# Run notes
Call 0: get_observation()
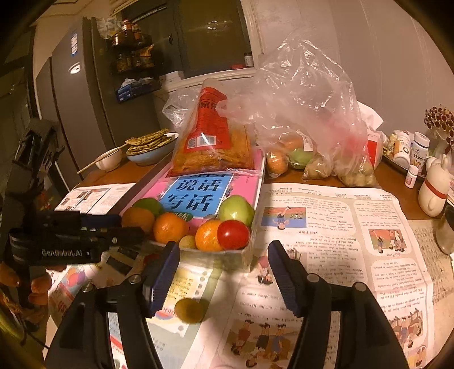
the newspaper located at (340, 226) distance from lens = 19.4 centimeters
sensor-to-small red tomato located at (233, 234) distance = 14.4 centimeters
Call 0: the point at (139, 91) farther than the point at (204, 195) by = 57.0 centimeters
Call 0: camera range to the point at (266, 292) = 14.9 centimeters
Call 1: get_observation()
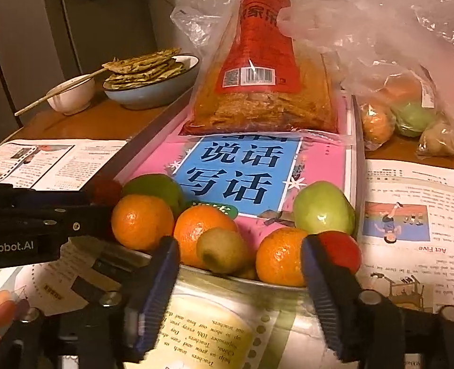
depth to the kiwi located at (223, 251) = 14.8 centimeters
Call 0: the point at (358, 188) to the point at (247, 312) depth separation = 10.6 centimeters
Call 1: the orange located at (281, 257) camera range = 15.0 centimeters
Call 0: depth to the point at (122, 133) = 93.3 centimeters
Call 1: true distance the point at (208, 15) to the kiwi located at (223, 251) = 46.4 centimeters
